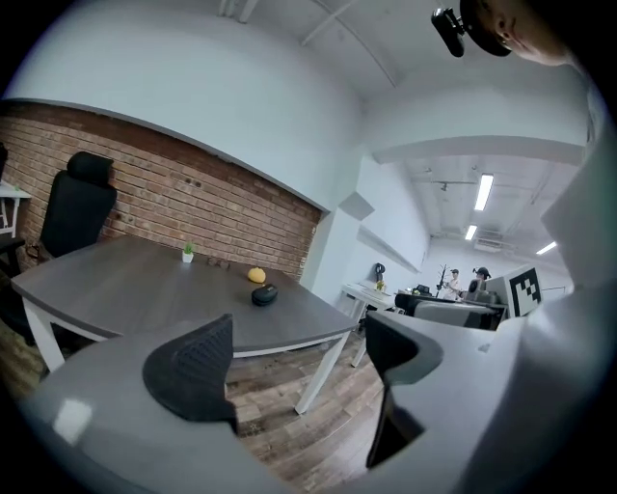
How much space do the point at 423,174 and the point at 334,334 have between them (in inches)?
136.53

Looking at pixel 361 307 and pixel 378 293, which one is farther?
pixel 361 307

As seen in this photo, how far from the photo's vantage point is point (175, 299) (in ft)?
1.103

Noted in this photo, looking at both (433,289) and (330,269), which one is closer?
(330,269)

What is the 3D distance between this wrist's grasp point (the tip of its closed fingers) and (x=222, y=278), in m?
0.679

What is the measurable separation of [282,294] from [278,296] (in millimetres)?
52

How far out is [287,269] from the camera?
51.61 inches

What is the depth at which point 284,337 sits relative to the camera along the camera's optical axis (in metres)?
0.385

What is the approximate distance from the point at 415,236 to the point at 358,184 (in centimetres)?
332.1

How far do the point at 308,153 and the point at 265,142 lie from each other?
374 millimetres

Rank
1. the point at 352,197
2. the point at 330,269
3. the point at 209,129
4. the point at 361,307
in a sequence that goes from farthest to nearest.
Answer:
the point at 361,307 > the point at 330,269 > the point at 352,197 > the point at 209,129

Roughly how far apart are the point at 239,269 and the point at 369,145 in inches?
67.07

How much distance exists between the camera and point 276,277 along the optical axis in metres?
1.015

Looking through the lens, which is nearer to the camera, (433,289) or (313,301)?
(313,301)

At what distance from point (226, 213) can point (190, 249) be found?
1.225 feet

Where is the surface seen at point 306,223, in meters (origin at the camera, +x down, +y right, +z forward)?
(-0.199, 0.014, 1.354)

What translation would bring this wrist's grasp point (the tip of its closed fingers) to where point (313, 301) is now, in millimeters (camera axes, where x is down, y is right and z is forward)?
(262, 43, 660)

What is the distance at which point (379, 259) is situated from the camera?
2.423 metres

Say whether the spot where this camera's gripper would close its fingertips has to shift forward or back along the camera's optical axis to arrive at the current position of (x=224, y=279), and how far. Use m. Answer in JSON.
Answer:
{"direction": "forward", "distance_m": 0.532}

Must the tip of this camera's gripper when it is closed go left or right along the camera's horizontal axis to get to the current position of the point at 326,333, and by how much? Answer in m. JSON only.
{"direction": "right", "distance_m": 0.071}

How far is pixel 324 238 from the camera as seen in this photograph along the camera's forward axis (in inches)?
51.90

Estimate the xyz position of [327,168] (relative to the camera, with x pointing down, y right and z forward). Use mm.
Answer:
(-700, 209, 1237)

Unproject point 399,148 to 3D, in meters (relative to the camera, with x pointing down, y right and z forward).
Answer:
(-0.914, 0.899, 1.083)

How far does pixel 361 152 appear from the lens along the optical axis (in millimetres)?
1218

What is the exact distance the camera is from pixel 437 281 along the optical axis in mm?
4207

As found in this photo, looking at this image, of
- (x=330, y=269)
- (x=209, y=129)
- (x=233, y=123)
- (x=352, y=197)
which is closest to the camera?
(x=209, y=129)

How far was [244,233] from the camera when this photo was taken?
102.9cm
